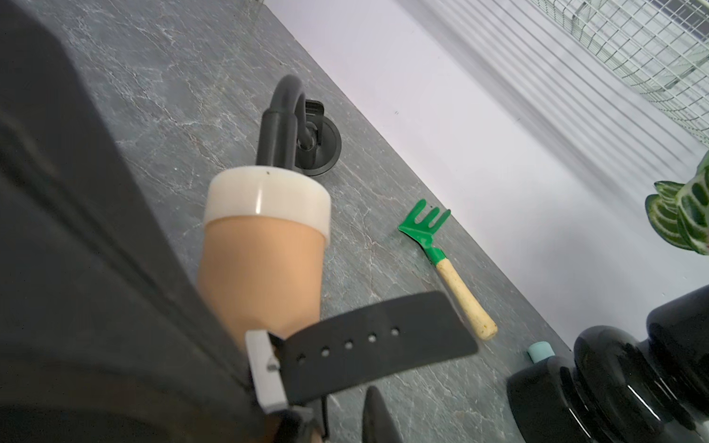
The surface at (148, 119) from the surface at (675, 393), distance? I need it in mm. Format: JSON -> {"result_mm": 447}
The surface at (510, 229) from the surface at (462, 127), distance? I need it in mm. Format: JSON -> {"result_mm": 169}
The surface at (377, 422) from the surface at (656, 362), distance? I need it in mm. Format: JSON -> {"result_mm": 298}
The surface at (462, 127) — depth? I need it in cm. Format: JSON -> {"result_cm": 53.0}
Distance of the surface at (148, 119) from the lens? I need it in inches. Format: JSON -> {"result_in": 9.7}
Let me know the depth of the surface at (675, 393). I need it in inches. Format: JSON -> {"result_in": 9.6}
